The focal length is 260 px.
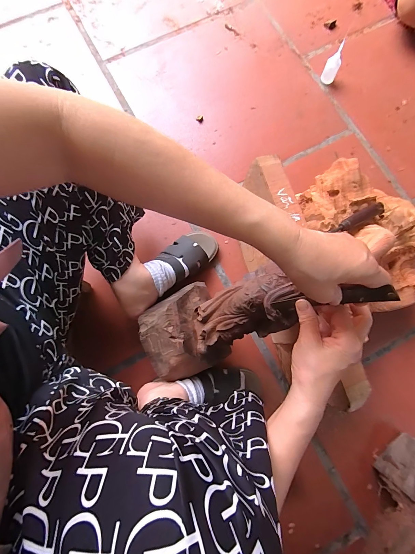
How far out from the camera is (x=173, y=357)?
0.461m

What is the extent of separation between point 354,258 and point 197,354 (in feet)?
1.010

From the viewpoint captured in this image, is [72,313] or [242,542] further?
[72,313]

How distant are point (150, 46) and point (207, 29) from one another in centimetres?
18.0

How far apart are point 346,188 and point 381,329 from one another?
33.7cm

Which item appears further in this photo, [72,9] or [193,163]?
[72,9]

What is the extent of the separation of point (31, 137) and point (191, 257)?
40.8cm

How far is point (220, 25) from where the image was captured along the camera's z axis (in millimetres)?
778

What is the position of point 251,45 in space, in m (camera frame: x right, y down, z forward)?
(0.128, -0.675, 0.759)

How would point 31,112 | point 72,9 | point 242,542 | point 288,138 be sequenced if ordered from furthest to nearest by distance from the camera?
1. point 72,9
2. point 288,138
3. point 31,112
4. point 242,542

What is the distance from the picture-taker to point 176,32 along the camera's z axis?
77.3 cm

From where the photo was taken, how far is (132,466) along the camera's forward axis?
162 mm

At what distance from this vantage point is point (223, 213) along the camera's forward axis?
0.220 m

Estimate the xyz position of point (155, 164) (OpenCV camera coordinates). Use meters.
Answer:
(-0.040, -0.086, 0.199)

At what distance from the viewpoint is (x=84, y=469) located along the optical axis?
0.169m

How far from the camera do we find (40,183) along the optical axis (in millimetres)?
203

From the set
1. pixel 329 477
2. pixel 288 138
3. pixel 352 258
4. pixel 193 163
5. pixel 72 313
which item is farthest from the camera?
pixel 288 138

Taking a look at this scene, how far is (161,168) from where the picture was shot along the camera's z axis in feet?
0.662

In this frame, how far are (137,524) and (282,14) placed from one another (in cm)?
115.5

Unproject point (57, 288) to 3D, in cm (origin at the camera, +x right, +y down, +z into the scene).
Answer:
(-23.7, 1.9, 41.0)

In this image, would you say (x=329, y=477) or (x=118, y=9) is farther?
(x=118, y=9)

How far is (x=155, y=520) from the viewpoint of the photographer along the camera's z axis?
0.430ft

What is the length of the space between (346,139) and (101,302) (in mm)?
772
